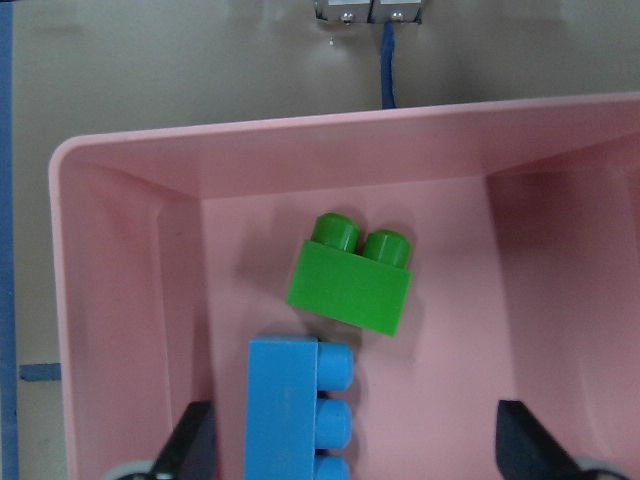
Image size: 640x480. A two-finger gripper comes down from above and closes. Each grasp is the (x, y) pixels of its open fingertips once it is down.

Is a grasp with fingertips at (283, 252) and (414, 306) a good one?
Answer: Yes

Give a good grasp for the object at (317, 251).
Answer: [[276, 293], [416, 250]]

